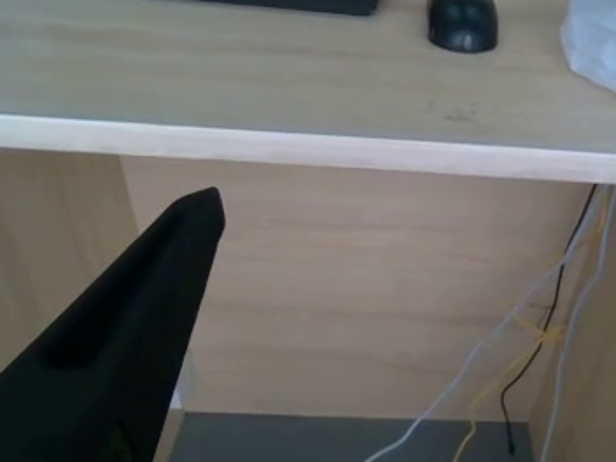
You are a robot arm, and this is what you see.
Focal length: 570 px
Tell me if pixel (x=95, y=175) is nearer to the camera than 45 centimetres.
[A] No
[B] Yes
[A]
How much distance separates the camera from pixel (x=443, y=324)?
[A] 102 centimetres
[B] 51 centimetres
[A]
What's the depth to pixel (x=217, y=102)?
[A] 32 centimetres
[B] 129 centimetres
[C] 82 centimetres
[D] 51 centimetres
[A]
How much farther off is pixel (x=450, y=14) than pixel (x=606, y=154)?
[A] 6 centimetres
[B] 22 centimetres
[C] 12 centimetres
[C]
